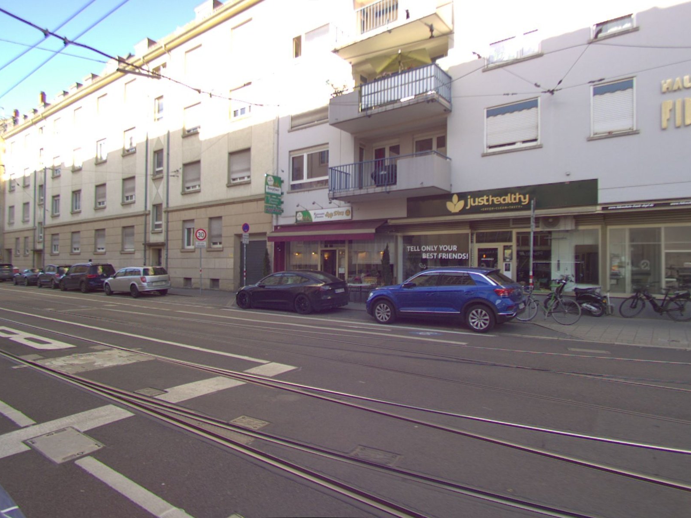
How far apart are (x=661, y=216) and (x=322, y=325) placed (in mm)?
10387

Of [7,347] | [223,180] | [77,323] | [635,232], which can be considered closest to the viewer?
[7,347]

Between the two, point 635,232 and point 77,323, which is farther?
point 635,232

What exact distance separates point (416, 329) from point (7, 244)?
159 ft

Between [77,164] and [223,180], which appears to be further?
[77,164]

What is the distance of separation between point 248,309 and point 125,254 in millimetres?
17012

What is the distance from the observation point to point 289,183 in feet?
64.7

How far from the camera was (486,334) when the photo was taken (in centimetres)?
995

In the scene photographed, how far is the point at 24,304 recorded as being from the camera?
15761 mm

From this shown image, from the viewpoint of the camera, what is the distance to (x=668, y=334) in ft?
32.6

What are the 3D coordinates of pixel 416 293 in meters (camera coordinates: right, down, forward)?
(1.82, 0.87, 11.40)

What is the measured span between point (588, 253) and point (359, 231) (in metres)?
7.57

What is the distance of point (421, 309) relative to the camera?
11.3 m

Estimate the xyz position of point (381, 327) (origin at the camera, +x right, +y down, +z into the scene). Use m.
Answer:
(0.87, 1.66, 10.84)

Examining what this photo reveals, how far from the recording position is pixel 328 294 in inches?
548

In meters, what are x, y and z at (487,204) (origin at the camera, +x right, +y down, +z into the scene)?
(4.62, -1.72, 14.43)

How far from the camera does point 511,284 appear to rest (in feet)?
34.4

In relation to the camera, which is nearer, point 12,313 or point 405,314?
point 405,314

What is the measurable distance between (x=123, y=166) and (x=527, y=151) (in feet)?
84.6

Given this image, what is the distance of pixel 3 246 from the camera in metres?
43.0

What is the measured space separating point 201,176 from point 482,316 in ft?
59.6

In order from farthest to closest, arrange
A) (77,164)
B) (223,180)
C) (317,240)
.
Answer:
(77,164)
(223,180)
(317,240)

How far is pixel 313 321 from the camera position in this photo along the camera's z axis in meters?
12.2
